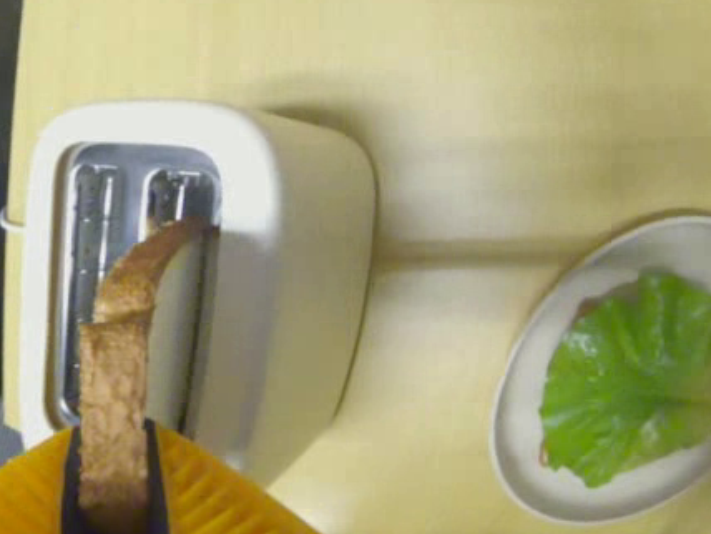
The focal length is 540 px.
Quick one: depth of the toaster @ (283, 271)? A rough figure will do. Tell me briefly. Around 19 centimeters.
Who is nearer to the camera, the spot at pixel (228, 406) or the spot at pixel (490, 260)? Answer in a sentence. It looks like the spot at pixel (228, 406) is nearer.
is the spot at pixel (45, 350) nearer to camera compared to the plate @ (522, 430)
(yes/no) Yes
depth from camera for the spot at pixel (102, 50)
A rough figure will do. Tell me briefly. Depth: 38 centimeters.
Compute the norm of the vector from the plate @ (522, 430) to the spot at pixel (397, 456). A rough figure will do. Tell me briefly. 9 centimeters or so.
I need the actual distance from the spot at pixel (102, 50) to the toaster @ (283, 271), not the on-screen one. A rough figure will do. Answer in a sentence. It comes to 33 centimeters.
